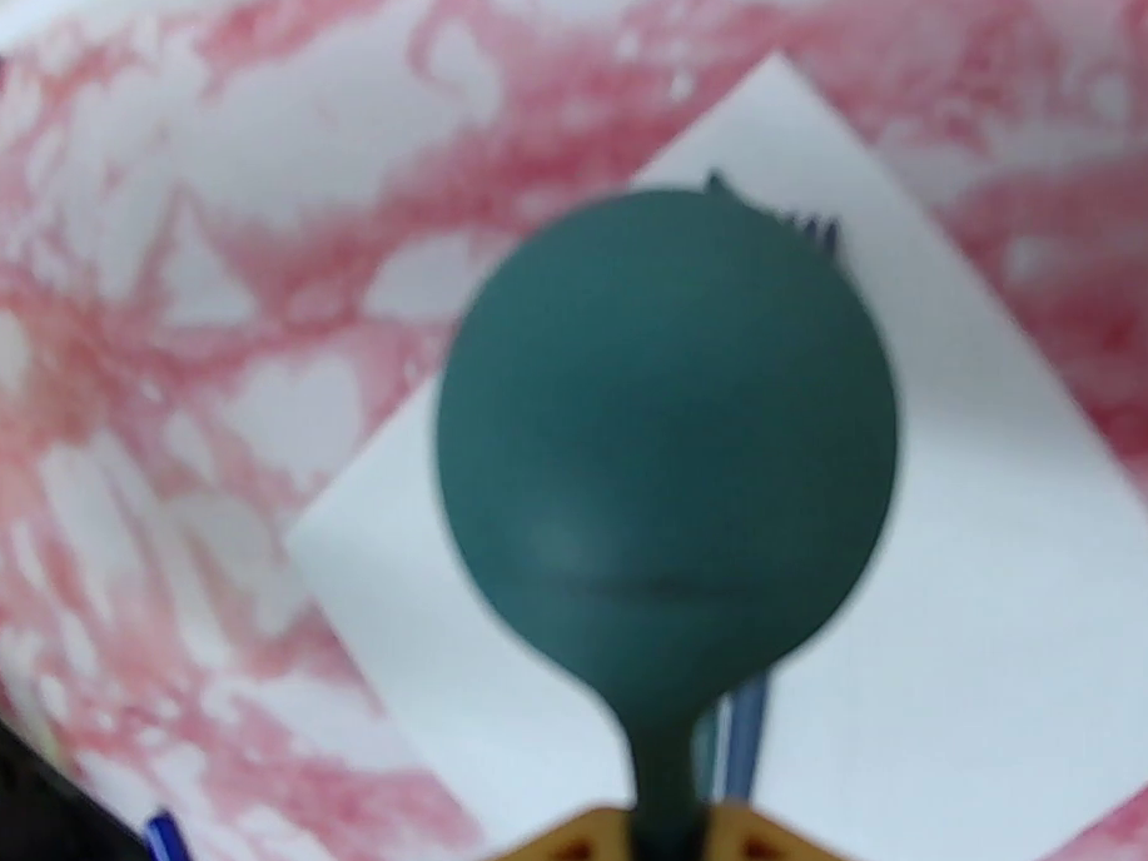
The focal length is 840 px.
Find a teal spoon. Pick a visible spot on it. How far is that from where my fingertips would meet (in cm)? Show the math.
Where the fingertips would meet: at (692, 854), depth ≈ 9.0 cm
Teal spoon: at (669, 394), depth ≈ 6.6 cm
Forward = object depth - fingertip depth = 6.6 - 9.0 = -2.4 cm
Right of the fingertips ≈ -0.3 cm
Down from the fingertips ≈ -5.2 cm
Straight-line distance = √(forward² + right² + down²) = √((-2.4)² + (-0.3)² + (-5.2)²) = 5.7 cm
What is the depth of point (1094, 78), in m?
0.163
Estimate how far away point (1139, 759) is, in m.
0.172
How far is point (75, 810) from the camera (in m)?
0.306
